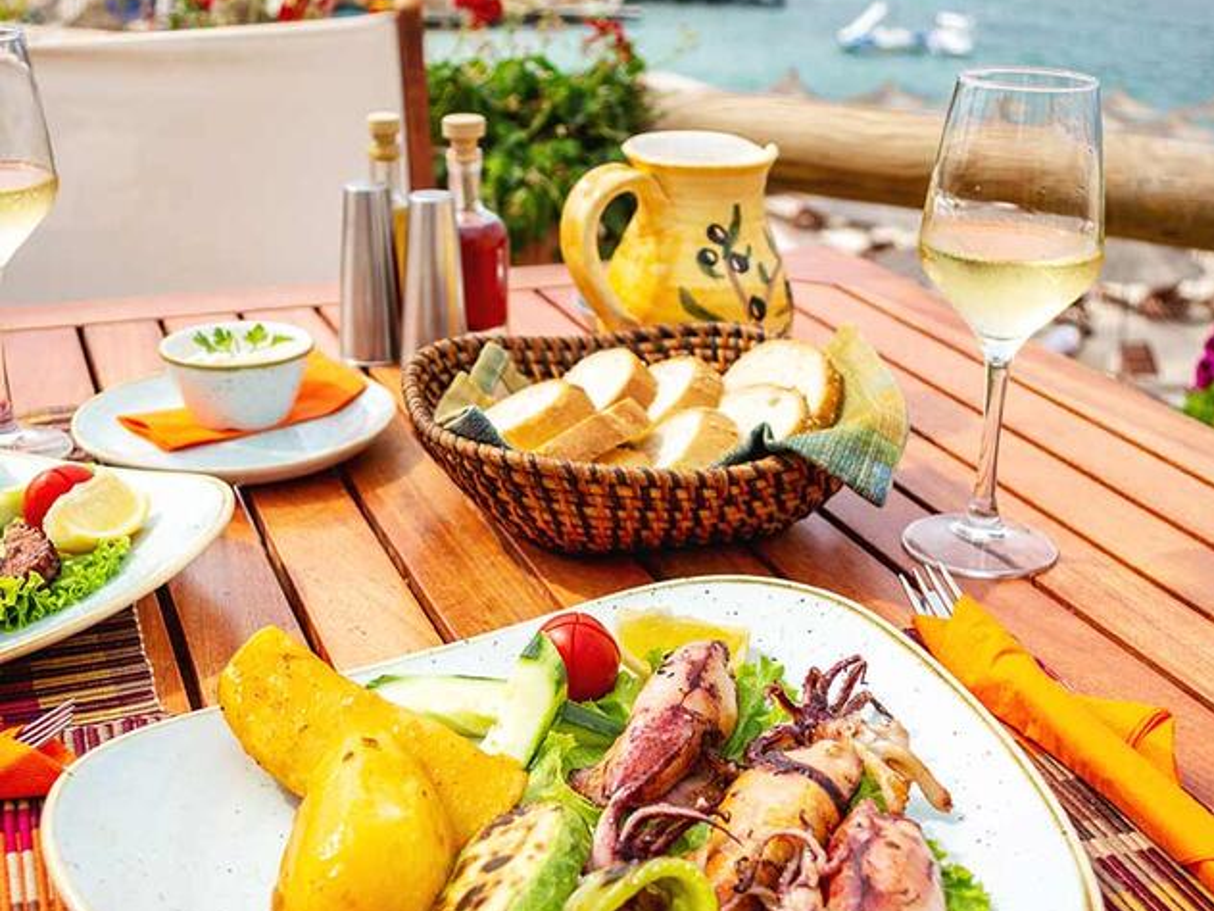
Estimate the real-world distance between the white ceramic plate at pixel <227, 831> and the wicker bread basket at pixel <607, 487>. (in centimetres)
about 22.1 centimetres
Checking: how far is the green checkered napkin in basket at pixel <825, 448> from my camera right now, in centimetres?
about 83.9 centimetres
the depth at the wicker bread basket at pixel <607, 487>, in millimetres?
about 819 millimetres
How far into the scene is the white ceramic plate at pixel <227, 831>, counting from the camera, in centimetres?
about 64.9 centimetres
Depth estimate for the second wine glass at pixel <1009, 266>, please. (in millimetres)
about 838 millimetres
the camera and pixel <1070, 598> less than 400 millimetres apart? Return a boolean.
false
